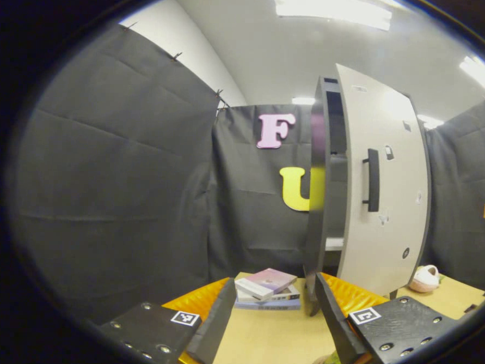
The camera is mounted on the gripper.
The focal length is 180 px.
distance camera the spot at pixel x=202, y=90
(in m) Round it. 1.2
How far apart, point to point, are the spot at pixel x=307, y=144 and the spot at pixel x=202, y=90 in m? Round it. 0.9
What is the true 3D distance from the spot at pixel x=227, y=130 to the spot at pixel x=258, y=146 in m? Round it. 0.3
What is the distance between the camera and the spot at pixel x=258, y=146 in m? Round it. 1.3
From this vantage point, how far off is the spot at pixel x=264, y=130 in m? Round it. 1.3
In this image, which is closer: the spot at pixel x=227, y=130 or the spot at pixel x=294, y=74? spot at pixel x=227, y=130
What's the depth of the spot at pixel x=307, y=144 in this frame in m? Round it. 1.2
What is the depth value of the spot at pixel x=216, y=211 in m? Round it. 1.1
